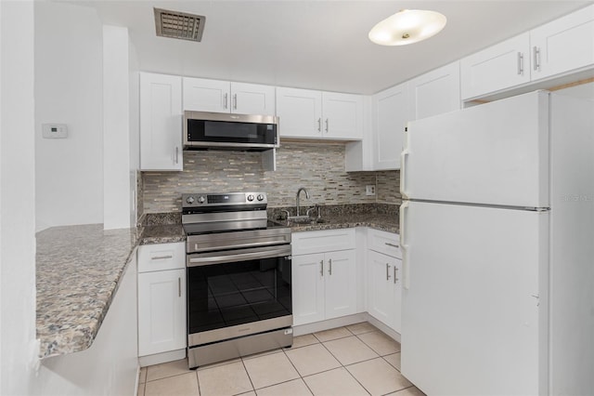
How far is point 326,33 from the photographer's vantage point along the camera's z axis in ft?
6.33

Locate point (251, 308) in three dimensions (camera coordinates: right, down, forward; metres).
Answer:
(-0.33, 0.81, 2.43)

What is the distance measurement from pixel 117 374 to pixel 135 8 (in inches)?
67.0

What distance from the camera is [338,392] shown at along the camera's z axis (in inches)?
78.3

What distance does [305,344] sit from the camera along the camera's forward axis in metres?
2.60

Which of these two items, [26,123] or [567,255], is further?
[567,255]

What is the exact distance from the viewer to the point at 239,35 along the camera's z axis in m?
1.96

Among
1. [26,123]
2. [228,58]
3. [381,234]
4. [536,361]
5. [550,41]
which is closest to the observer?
[26,123]

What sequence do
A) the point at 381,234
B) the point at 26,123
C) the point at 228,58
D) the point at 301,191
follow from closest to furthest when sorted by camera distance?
1. the point at 26,123
2. the point at 228,58
3. the point at 381,234
4. the point at 301,191

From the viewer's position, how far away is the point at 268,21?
5.92 feet

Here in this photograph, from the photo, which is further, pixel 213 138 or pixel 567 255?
pixel 213 138

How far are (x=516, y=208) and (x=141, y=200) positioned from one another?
100 inches

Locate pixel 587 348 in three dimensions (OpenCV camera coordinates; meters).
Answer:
(1.29, 0.67, 1.47)

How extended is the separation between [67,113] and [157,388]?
176 centimetres

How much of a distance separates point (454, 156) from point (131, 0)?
1.76 meters

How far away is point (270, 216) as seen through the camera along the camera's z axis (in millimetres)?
3168

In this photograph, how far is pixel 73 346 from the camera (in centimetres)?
61

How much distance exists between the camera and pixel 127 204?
1.95 metres

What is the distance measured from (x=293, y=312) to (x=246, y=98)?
1.82 m

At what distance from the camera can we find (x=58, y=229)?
1.87 meters

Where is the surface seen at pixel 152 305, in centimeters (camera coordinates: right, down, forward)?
(-99, 73, 225)

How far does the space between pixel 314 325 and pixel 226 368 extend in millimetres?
824

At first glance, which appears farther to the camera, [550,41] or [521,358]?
[550,41]
